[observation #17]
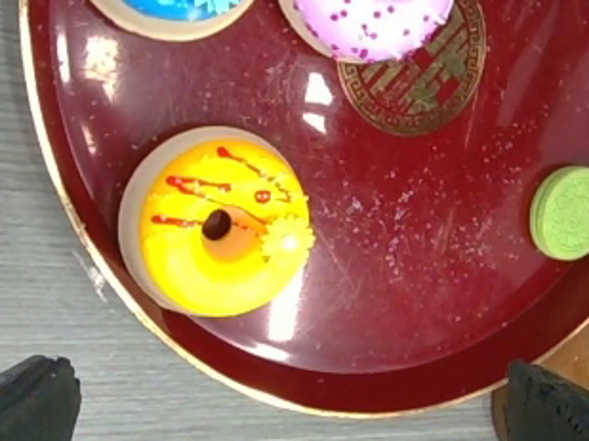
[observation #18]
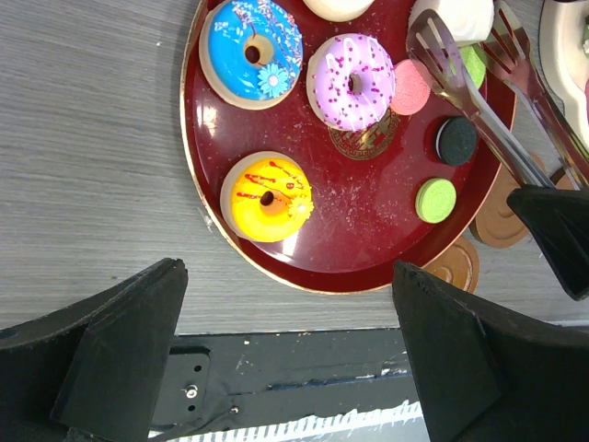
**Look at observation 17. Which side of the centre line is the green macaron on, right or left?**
Right.

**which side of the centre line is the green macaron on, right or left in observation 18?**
Right.

